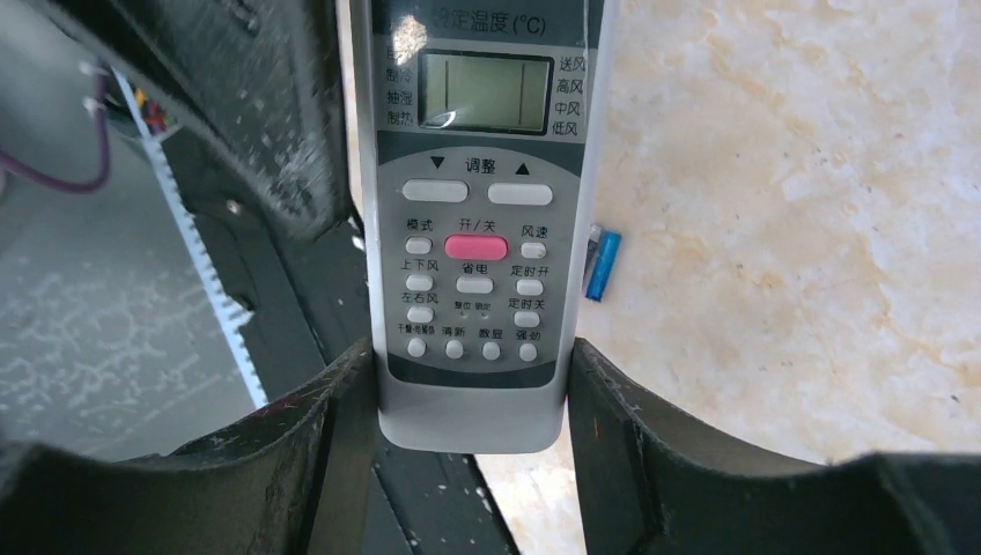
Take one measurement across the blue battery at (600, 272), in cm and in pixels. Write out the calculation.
Real size ≈ 4.1 cm
Endpoints: (593, 299), (613, 233)
Apparent size = √((613 − 593)² + (299 − 233)²) = 69 px
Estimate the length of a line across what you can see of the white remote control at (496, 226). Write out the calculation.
Real size ≈ 5.2 cm
Endpoints: (366, 226), (589, 226)
Apparent size = 589 − 366 = 223 px
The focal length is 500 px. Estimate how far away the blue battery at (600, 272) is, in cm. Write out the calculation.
Depth = focal length × real size / apparent size = 500 × 4.1 / 69 = 29.7 cm
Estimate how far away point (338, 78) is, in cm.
8.2
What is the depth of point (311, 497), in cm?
8.0
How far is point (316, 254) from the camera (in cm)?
34.9
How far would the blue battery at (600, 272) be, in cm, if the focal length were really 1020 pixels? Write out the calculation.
Depth = focal length × real size / apparent size = 1020 × 4.1 / 69 = 60.6 cm
